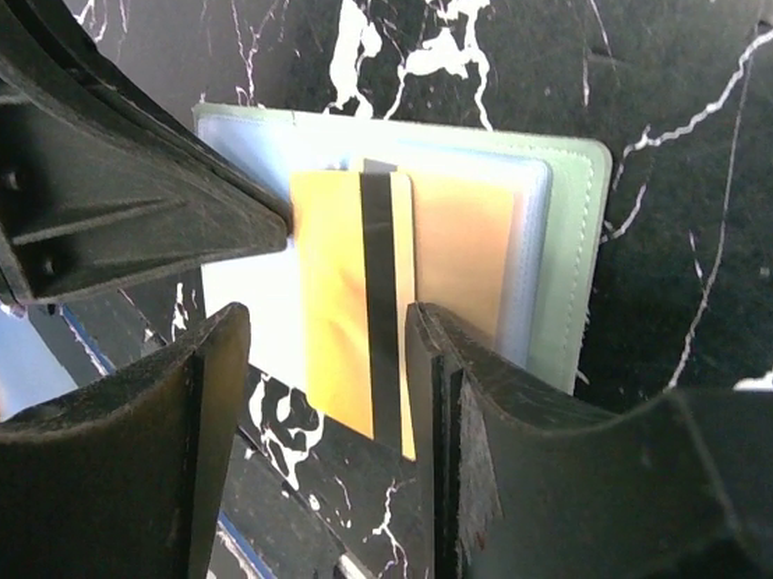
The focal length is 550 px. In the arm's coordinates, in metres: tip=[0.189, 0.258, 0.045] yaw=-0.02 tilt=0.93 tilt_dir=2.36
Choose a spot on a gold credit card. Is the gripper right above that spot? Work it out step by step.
Gold credit card: at (353, 226)
Spot straight below the gripper: (374, 292)
Offset right in the image: about -0.007 m
Offset up in the image: about 0.018 m
Image right, in the arm's axes = (cos(yaw), sin(yaw)) = (cos(-0.02), sin(-0.02)) = (1.000, -0.020)
Image up, in the arm's axes = (-sin(yaw), cos(yaw)) = (0.020, 1.000)
Move = offset right * image right + offset up * image up = -0.007 * (1.000, -0.020) + 0.018 * (0.020, 1.000) = (-0.007, 0.018) m
Goal = tip + move = (0.189, 0.258) + (-0.007, 0.018) = (0.182, 0.276) m
Length of the move = sqrt((-0.007)^2 + 0.018^2) = 0.019 m
Lined up (within 0.02 m)? 0.019 < 0.02, so yes
